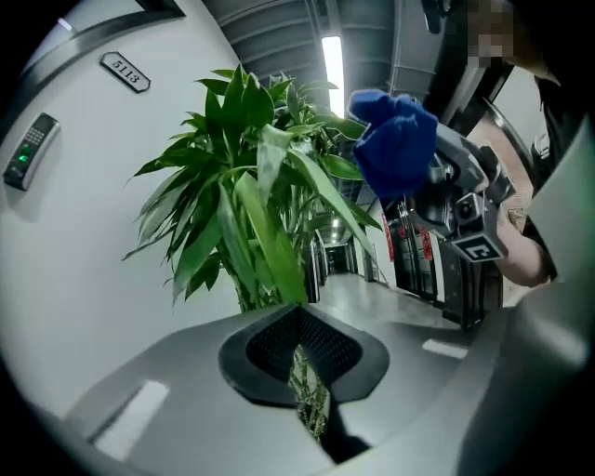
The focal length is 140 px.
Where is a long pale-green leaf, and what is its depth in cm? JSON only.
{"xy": [280, 255], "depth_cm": 15.3}
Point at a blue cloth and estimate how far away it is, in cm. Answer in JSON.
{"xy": [395, 149], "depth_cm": 10.1}
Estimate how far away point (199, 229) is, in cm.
18.0
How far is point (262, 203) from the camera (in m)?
0.15
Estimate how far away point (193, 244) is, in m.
0.15
